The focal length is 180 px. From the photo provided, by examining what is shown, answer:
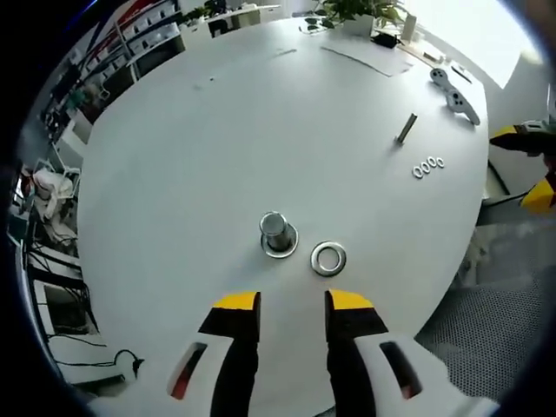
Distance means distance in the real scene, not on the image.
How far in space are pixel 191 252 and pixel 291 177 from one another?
0.148m

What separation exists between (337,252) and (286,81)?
32.7 cm

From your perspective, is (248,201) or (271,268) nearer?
(271,268)

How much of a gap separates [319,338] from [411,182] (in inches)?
8.75

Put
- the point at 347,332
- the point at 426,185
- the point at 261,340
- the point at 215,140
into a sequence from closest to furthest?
the point at 347,332 < the point at 261,340 < the point at 426,185 < the point at 215,140

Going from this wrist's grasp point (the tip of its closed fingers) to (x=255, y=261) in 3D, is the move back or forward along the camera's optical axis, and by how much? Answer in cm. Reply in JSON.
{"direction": "forward", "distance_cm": 5.9}

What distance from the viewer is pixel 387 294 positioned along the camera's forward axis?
16.3 centimetres

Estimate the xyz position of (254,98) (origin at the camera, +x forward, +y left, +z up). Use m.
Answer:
(0.280, 0.063, 0.201)

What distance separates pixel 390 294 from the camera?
0.163 metres

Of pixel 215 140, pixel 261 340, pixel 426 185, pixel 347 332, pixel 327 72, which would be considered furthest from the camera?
pixel 327 72

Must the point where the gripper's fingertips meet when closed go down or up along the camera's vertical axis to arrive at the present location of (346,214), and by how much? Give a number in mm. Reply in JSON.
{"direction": "up", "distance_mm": 47}

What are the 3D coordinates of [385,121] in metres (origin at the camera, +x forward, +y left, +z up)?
(0.252, -0.159, 0.151)

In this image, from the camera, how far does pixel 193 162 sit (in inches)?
9.22

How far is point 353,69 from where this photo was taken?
0.323 metres

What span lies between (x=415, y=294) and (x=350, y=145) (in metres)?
0.208

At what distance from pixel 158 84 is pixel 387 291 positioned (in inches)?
30.30

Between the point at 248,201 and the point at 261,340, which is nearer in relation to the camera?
the point at 261,340

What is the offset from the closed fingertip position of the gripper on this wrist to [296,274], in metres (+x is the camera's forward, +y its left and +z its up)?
(0.053, -0.009, -0.012)

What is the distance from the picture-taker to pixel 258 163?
0.226 m

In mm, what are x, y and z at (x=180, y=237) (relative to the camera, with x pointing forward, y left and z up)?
(195, 135, -32)

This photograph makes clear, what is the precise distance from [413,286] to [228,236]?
0.220 metres

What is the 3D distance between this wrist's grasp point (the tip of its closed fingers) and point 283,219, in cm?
4.5

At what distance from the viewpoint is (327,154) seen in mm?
227

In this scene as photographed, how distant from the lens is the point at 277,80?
0.303 meters

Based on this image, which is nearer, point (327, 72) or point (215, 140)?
point (215, 140)

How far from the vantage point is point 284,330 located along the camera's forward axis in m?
0.156

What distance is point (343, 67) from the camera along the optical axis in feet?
1.073
